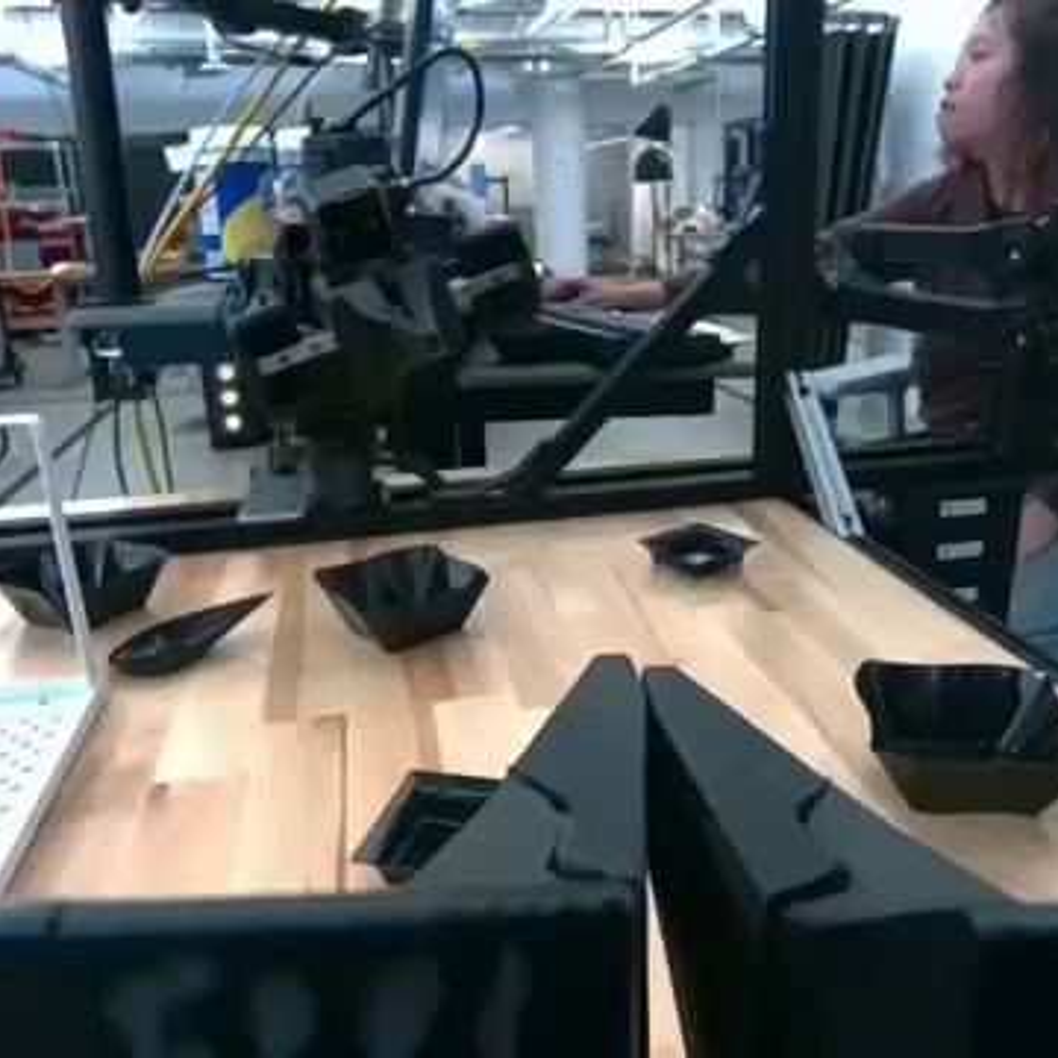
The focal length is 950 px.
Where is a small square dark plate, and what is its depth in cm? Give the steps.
Location: (695, 548)
Edges: (649, 538), (743, 561)
Span in pixels = sqrt((743 - 649)^2 + (561 - 538)^2) = 97 px
Actual span ≈ 6.7 cm
Depth = focal length * actual span / span in pixels = 950 * 6.7 / 97 = 65.6 cm
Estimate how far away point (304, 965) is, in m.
0.036
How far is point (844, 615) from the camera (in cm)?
55.3
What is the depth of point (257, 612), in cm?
58.4
